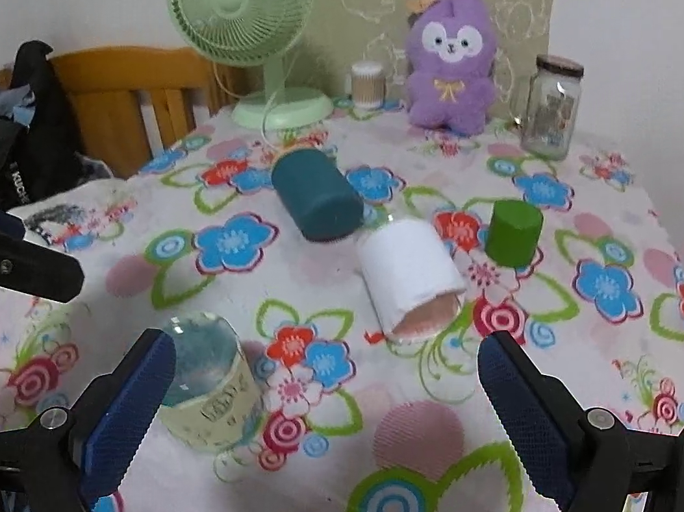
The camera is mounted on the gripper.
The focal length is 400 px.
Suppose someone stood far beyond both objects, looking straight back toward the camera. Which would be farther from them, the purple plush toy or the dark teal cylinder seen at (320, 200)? the dark teal cylinder
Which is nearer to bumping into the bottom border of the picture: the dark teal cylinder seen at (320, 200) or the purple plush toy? the dark teal cylinder
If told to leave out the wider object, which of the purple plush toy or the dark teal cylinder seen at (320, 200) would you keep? the dark teal cylinder
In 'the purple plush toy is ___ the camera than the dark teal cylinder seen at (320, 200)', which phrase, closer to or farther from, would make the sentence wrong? closer to
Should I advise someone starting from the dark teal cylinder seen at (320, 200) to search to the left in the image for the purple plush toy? no
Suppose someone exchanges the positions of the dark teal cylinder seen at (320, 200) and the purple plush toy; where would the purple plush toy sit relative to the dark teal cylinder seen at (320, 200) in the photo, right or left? left
